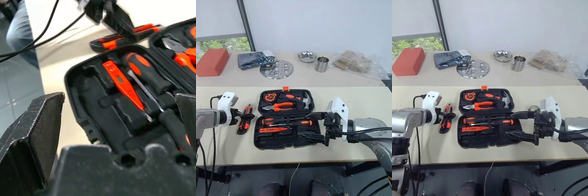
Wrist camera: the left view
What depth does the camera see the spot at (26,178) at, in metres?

0.064 m

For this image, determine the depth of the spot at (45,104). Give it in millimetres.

75 mm

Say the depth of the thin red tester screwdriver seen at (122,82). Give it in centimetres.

25.7 cm

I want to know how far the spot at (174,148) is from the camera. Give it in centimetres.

18.3 cm

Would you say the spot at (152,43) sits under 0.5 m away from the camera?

yes

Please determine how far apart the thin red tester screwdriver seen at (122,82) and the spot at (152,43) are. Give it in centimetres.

9.2 cm

